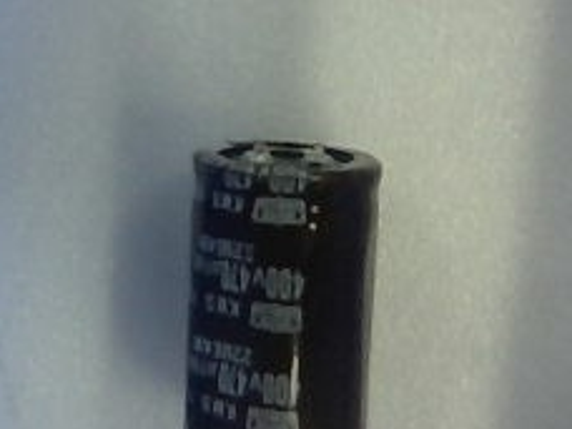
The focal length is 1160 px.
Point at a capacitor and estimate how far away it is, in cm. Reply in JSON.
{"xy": [284, 209], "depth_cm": 17.5}
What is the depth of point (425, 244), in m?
0.202
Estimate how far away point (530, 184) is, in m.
0.199
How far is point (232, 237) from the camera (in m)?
0.179
